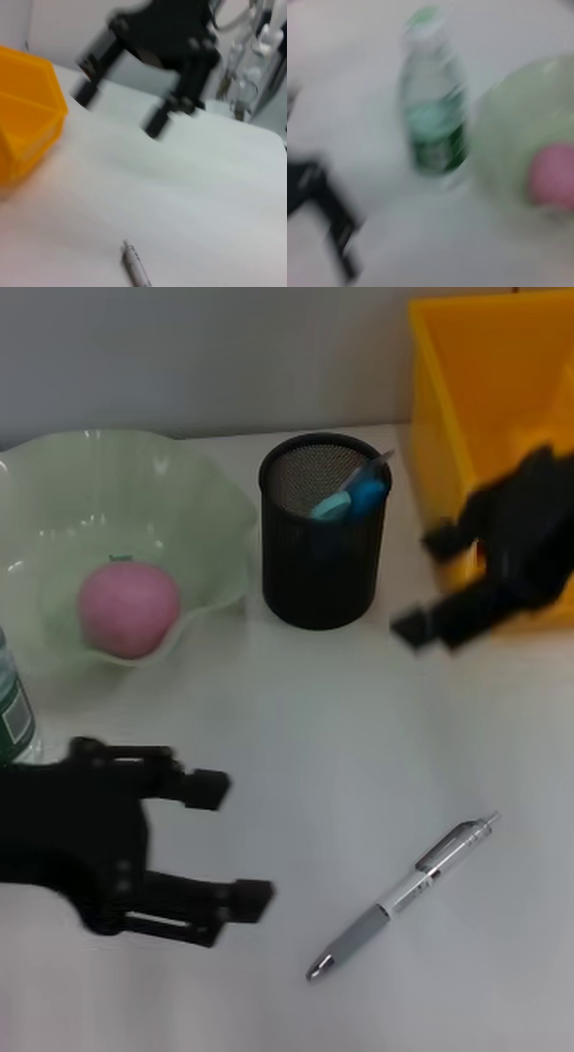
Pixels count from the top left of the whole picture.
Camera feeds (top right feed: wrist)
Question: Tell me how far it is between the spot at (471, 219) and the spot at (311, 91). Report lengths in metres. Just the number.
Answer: 0.30

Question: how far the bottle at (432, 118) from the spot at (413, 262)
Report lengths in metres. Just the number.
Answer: 0.14

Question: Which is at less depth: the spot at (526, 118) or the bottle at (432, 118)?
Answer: bottle at (432, 118)

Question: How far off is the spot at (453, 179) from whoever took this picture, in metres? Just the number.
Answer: 0.46

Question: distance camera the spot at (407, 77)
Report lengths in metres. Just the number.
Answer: 0.35

